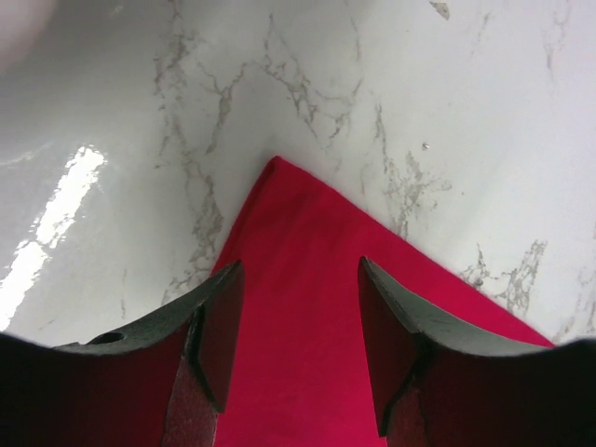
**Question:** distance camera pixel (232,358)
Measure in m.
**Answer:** 0.124 m

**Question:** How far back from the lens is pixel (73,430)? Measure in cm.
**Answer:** 4.6 cm

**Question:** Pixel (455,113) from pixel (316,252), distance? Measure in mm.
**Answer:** 99 mm

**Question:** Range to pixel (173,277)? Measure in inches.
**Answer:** 5.9 in

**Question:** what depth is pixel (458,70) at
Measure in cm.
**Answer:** 17.7 cm

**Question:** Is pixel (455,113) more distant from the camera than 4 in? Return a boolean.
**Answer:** true

